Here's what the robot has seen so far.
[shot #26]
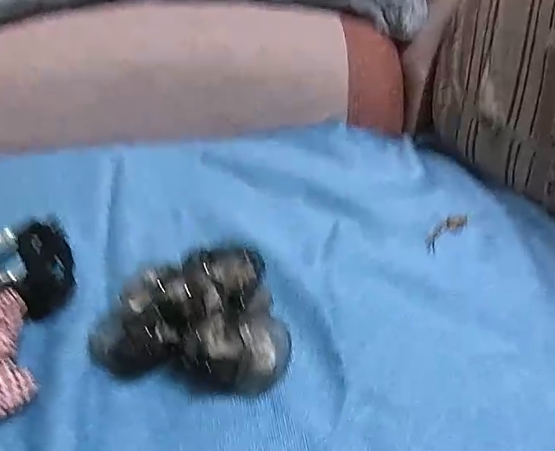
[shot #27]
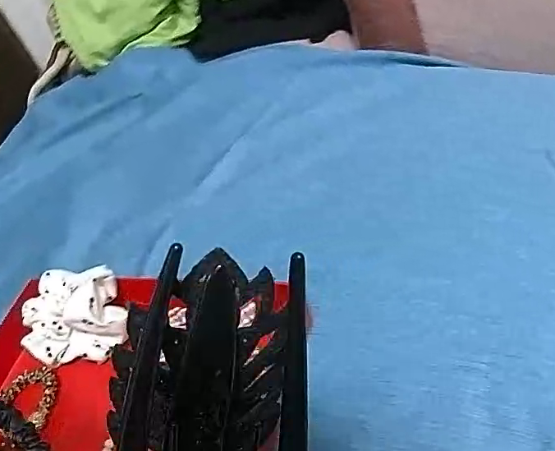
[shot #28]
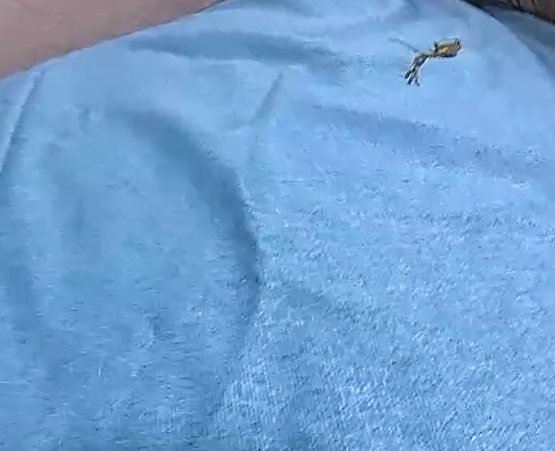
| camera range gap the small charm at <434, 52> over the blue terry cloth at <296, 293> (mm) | 166 |
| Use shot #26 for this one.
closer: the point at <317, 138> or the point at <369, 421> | point at <369, 421> |
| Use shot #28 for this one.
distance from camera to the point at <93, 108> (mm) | 331 |
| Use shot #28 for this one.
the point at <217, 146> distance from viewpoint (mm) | 259 |
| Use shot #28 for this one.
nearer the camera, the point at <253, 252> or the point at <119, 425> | point at <119, 425> |
